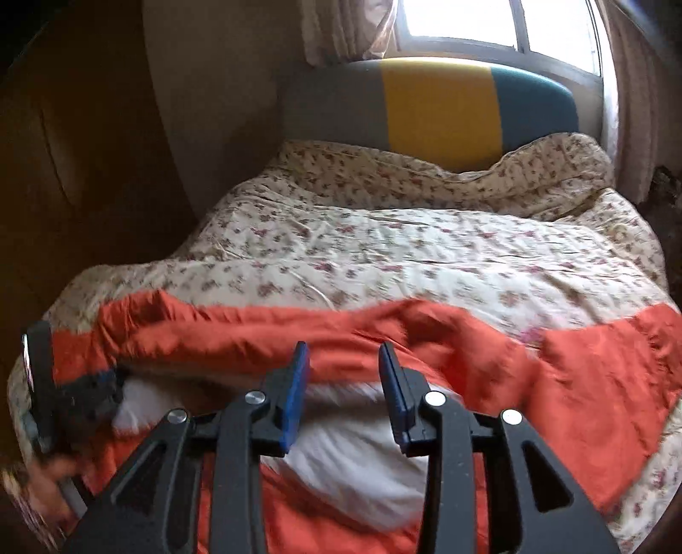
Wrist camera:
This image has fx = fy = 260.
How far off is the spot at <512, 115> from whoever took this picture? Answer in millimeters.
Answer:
581 mm
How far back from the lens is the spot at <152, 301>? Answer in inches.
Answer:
9.8 in
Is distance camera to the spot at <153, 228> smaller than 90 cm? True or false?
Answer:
False
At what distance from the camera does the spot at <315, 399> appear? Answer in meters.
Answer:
0.163 m
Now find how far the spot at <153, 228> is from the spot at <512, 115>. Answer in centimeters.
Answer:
180.5 cm
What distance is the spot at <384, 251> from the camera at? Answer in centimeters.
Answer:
43.9 cm
